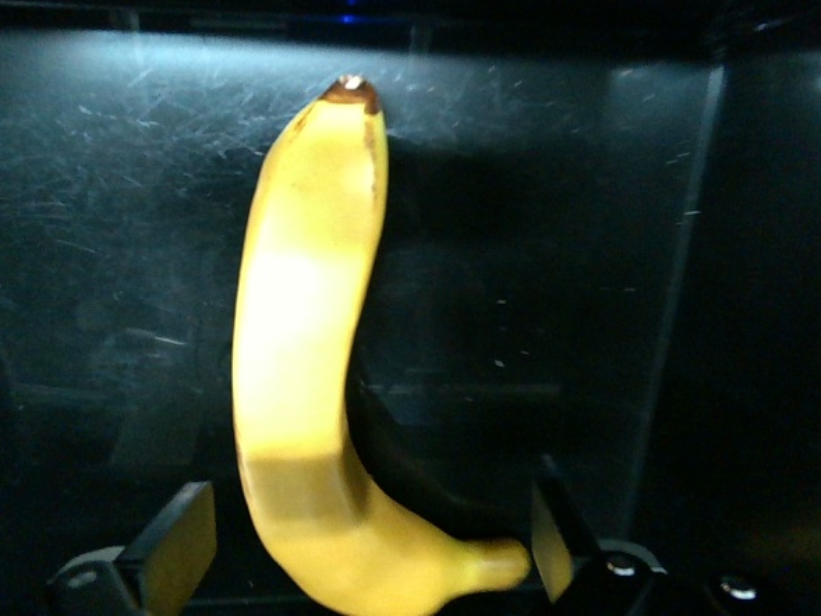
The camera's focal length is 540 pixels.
I need to know whether the banana is less than 5 cm from the hand's fingertips. Answer: Yes.
